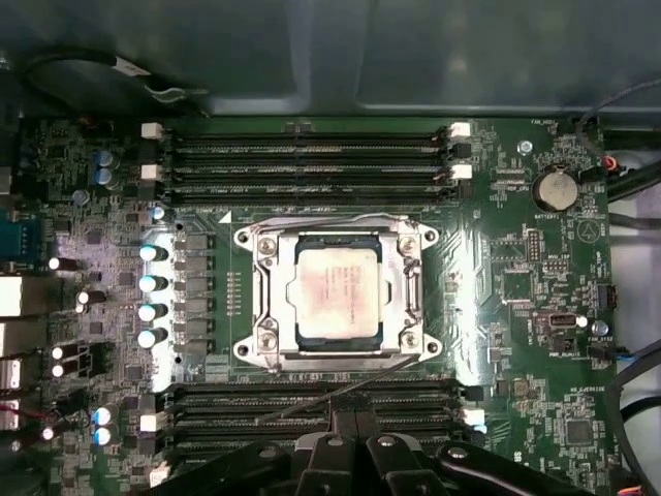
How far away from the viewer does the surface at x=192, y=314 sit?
19.9 centimeters
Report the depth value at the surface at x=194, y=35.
14.8 centimeters
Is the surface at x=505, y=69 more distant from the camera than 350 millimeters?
no
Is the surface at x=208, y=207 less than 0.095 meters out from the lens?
no
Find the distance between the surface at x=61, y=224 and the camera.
20.2 centimeters
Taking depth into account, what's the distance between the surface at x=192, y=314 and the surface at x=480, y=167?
16.3 centimeters
